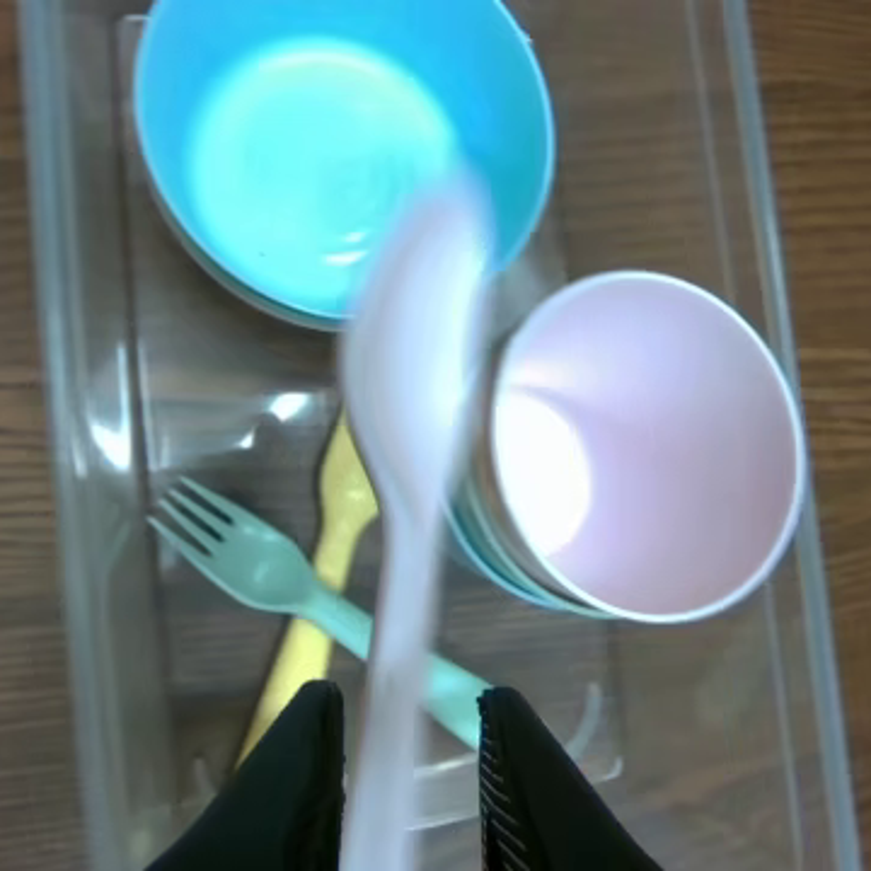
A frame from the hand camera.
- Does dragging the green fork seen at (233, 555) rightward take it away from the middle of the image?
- no
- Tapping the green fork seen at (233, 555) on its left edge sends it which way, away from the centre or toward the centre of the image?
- toward the centre
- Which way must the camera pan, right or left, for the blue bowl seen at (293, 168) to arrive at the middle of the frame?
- left
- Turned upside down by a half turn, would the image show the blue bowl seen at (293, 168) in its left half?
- no
